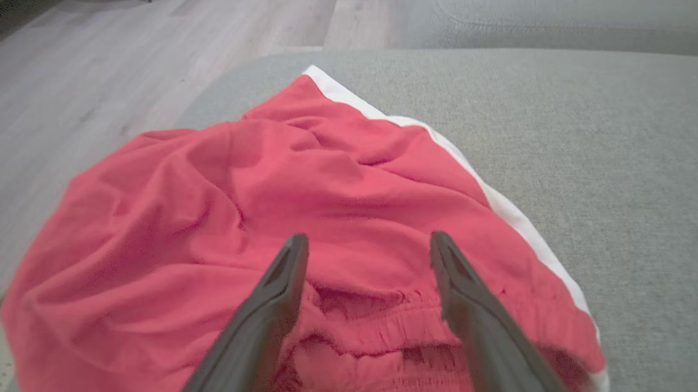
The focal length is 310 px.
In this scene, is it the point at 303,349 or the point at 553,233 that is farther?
the point at 553,233

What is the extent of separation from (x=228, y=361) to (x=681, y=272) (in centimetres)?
19.7

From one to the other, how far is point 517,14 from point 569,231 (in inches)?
15.51

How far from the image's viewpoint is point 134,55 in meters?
1.174

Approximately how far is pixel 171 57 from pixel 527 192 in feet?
4.276

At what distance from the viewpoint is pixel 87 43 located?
1281 millimetres

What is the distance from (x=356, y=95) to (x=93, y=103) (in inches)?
43.46

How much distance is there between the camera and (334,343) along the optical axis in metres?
0.108

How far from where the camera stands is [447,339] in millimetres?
110

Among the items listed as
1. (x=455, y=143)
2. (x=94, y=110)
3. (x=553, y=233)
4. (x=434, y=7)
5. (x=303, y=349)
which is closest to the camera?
(x=303, y=349)

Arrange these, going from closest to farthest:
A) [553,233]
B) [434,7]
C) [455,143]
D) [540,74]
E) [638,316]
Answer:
[638,316]
[553,233]
[455,143]
[540,74]
[434,7]

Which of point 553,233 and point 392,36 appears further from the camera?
point 392,36

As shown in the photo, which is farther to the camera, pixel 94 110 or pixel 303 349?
pixel 94 110

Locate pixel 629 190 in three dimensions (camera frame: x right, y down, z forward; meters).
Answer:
(0.160, -0.004, 0.164)

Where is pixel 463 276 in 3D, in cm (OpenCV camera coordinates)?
(3.1, 2.2, 8.2)

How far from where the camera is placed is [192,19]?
134.2 centimetres

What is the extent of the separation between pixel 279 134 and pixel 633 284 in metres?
0.190

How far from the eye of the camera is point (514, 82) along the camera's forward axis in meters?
0.247

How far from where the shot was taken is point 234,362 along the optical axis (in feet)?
0.199

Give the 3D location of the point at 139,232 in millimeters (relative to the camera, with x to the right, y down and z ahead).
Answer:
(-85, 15, 128)

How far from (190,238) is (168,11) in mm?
1674

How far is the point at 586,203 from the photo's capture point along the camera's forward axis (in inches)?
6.38

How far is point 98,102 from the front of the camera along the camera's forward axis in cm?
98.9
